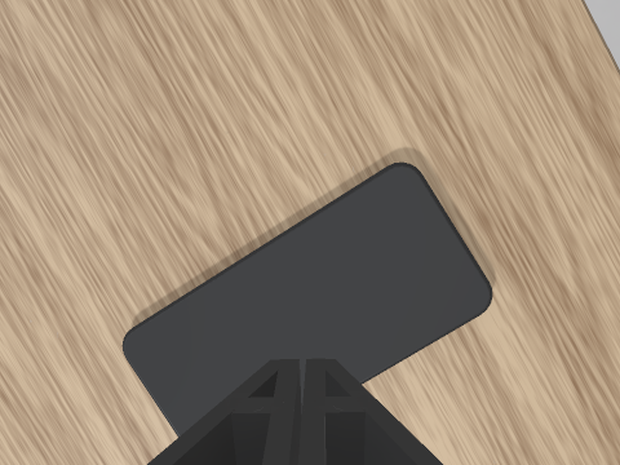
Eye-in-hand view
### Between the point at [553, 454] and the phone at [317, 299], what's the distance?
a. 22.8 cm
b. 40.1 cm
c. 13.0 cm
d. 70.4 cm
c

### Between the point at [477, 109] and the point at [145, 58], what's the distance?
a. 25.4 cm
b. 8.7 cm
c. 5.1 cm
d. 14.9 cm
d

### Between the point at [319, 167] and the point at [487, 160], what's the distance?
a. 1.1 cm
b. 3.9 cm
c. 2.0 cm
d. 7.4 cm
d

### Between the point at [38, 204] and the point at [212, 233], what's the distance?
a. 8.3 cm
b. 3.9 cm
a

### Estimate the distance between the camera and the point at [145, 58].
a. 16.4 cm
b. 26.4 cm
b

